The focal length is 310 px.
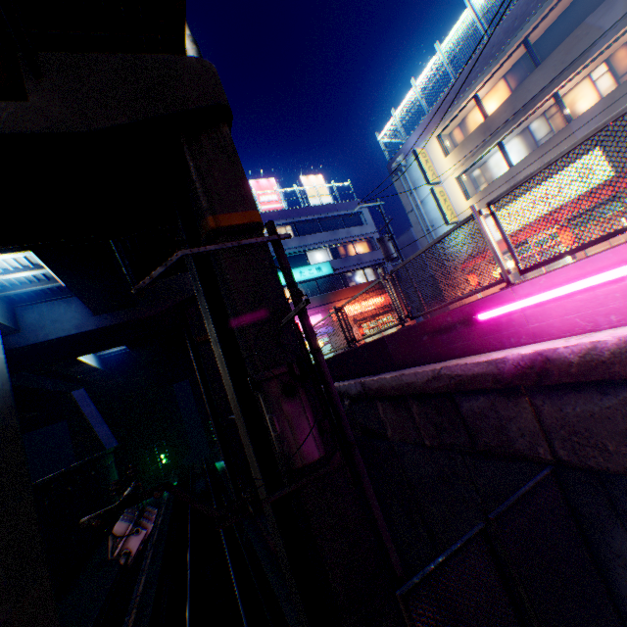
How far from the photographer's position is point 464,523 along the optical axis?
5.61 meters

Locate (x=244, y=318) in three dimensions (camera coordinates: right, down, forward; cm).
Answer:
(-159, 12, 724)

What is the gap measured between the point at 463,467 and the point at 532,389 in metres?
2.21

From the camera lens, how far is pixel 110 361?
115ft

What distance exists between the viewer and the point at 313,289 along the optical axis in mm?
29578

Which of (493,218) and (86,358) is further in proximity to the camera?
(86,358)

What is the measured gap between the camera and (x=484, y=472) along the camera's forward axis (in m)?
4.88

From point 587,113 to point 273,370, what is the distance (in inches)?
665

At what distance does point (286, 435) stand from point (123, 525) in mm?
2369

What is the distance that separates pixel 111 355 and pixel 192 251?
33016 mm

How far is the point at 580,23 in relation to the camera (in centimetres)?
1313

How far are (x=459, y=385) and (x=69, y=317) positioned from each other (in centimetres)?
1998

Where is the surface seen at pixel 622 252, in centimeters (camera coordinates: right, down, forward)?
(301, -60, 305)

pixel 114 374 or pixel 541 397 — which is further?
pixel 114 374

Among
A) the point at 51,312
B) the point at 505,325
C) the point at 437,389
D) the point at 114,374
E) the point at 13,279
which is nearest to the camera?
the point at 505,325

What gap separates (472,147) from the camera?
17344mm

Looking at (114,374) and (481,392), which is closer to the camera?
(481,392)

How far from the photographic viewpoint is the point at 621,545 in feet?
11.3

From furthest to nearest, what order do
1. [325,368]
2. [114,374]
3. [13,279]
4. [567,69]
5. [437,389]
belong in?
[114,374]
[13,279]
[567,69]
[325,368]
[437,389]

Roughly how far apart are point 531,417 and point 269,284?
5715 millimetres

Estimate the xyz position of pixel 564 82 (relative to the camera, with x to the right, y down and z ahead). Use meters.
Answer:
(10.71, -9.84, 13.37)

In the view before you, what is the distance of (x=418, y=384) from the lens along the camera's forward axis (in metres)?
5.41

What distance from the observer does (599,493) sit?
11.5ft
